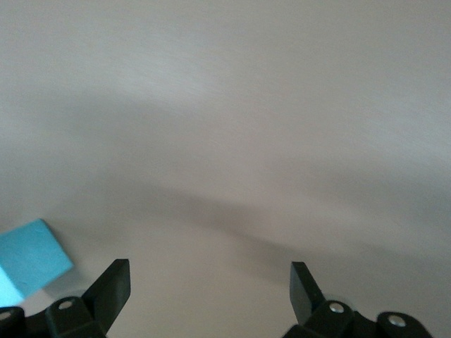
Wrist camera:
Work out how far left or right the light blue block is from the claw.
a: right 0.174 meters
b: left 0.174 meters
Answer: b: left 0.174 meters
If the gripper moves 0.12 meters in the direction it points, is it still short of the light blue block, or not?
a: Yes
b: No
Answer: b: No
